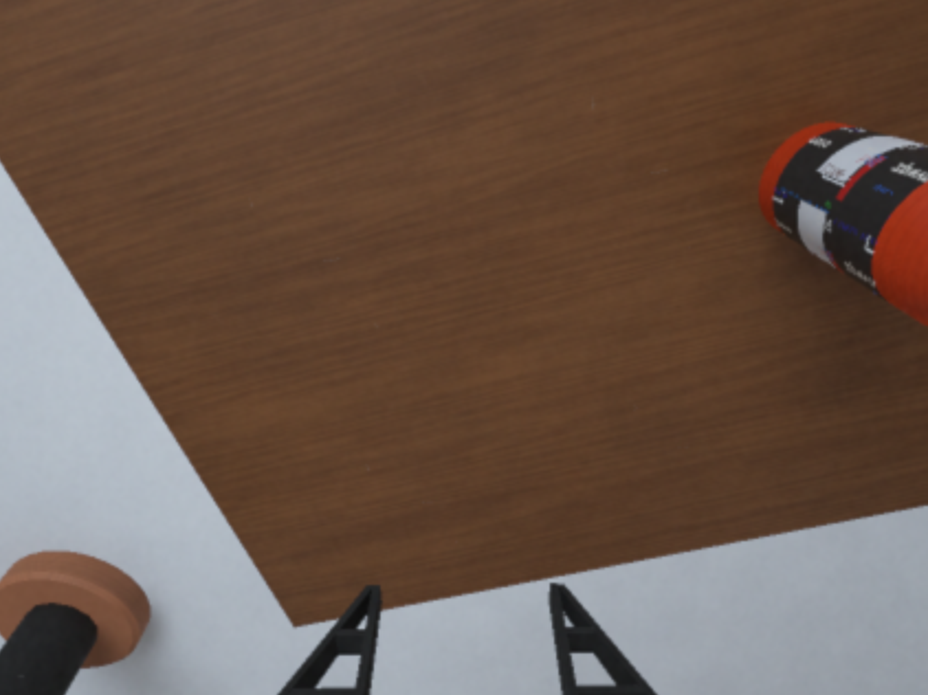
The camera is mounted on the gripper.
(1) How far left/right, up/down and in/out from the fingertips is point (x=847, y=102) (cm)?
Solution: 15.8 right, then 7.8 up, then 18.7 forward
